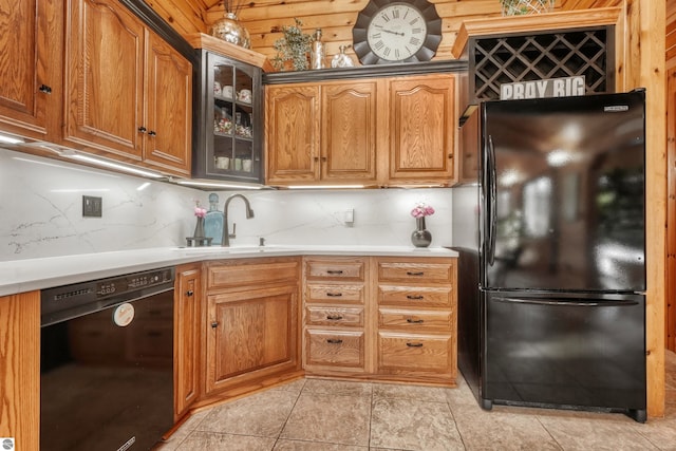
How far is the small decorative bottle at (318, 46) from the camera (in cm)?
276.2
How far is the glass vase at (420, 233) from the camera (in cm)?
254.5
